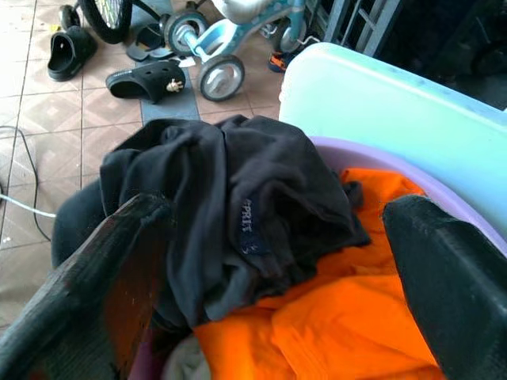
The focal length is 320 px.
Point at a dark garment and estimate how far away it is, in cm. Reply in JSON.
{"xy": [263, 209], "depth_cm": 19.7}
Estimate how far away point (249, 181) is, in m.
0.193
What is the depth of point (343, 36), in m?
1.099
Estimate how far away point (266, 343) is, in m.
0.216
